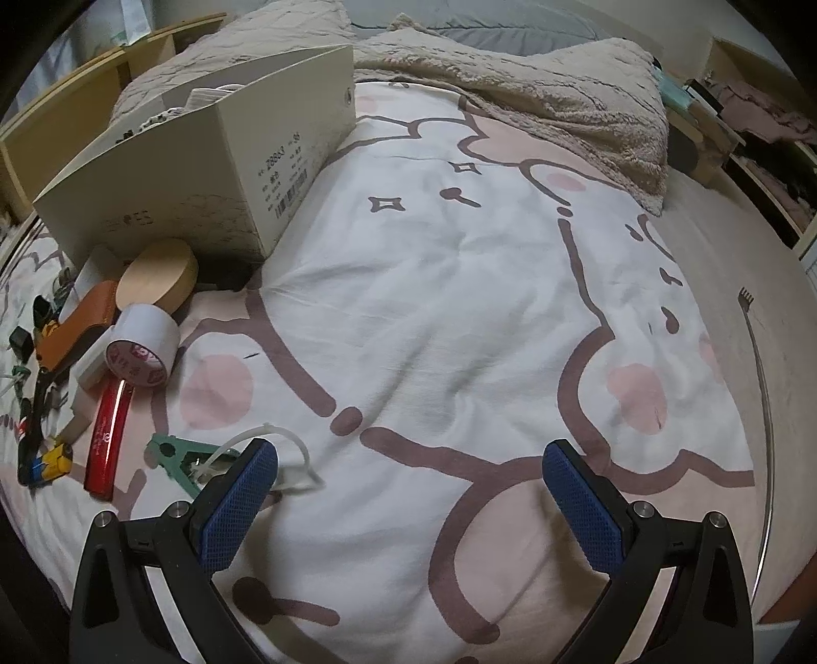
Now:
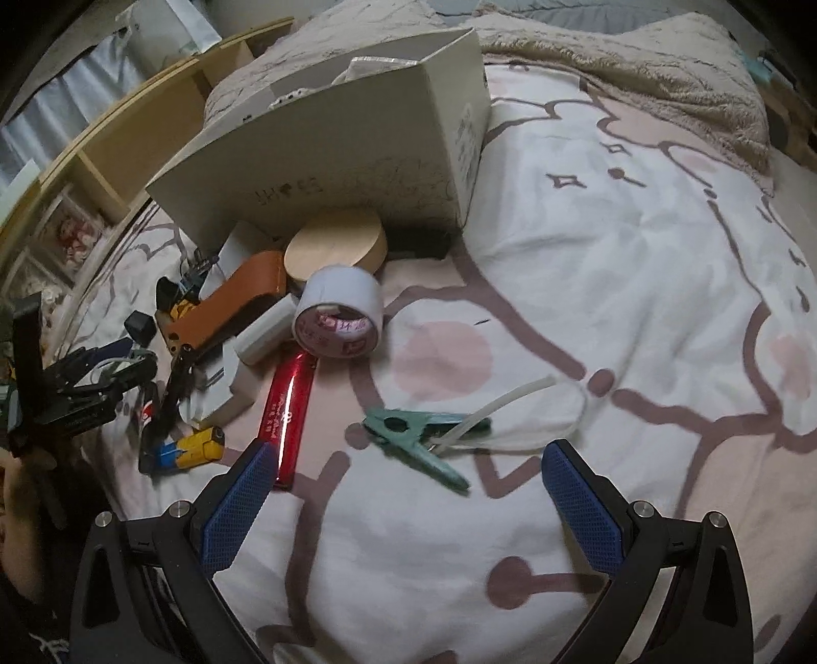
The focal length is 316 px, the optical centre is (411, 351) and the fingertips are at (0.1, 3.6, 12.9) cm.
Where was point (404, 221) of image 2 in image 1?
[218, 252]
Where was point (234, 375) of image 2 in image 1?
[73, 397]
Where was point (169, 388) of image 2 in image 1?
[34, 406]
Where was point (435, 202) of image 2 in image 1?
[238, 235]
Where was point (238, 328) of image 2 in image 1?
[80, 354]
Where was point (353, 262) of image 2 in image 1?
[156, 298]
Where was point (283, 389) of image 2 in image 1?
[106, 412]
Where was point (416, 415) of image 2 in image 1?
[184, 443]
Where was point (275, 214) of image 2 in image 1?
[124, 240]
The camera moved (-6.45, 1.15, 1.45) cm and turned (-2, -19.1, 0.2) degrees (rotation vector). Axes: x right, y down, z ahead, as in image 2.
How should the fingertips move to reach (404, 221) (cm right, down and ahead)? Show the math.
Same point in image 1: (218, 252)
Lens distortion: too large to triangulate
Estimated depth ≈ 19.9 cm
Right of the camera ≈ -0.5 cm
Down from the camera ≈ -8.7 cm
From the fingertips = (right, down, depth) - fingertips = (-0.5, -8.7, 19.9) - (0.1, 3.6, 12.9) = (-0.6, -12.3, 7.0) cm
Between the fingers? no
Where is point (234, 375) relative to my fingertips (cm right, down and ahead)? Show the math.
Same point in image 1: (73, 397)
Lens distortion: too large to triangulate
Estimated depth ≈ 15.5 cm
Right of the camera ≈ -9.8 cm
Down from the camera ≈ 1.3 cm
From the fingertips = (right, down, depth) - fingertips = (-9.8, 1.3, 15.5) - (0.1, 3.6, 12.9) = (-9.9, -2.3, 2.6) cm
Between the fingers? no
